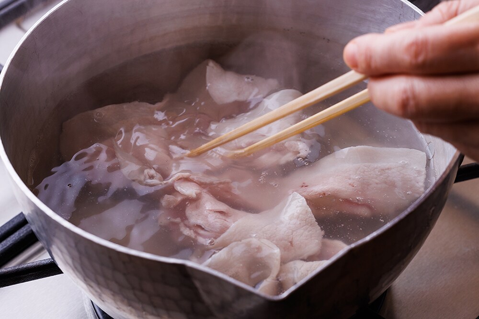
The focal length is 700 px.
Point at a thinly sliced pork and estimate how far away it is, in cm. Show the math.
Position in the image: (362, 181)
Edges: (291, 188), (425, 173)
Apparent size = √((425 − 291)² + (188 − 173)²) = 135 px
Real size ≈ 6.3 cm
Distance = focal length × real size / apparent size = 700 × 6.3 / 135 = 32.7 cm
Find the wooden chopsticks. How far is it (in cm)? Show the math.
Position in the image: (285, 111)
Edges: (188, 155), (364, 75)
Apparent size = √((364 − 188)² + (155 − 75)²) = 193 px
Real size ≈ 7.9 cm
Distance = focal length × real size / apparent size = 700 × 7.9 / 193 = 28.7 cm
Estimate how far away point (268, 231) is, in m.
0.31
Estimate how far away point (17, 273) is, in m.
0.31
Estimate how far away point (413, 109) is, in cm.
23.4
